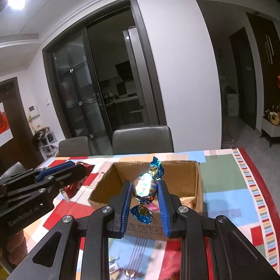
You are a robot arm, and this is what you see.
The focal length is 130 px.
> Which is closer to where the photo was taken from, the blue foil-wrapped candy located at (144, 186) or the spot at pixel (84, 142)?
the blue foil-wrapped candy located at (144, 186)
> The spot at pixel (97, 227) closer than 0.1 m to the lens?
yes
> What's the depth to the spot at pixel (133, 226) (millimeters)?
243 mm
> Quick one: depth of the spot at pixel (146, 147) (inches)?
29.1 in
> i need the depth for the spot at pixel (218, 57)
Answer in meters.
2.499 m
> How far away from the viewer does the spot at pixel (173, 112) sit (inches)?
51.5 in
